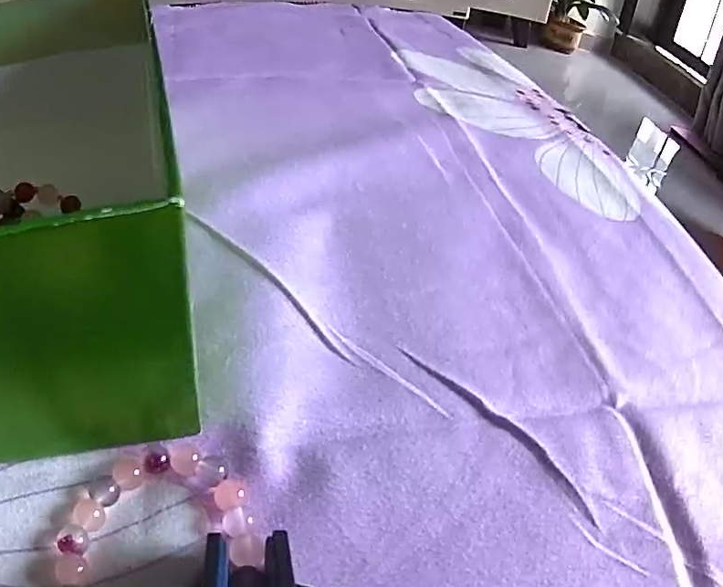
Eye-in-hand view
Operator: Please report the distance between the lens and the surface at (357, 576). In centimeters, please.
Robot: 12.1
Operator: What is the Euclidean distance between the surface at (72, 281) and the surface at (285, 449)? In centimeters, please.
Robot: 7.5
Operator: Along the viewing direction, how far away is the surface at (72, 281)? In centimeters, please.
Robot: 9.2
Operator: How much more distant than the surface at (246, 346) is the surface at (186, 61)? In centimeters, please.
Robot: 16.7
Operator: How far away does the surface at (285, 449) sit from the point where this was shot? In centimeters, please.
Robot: 14.3
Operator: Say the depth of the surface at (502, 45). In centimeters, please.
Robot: 209.6
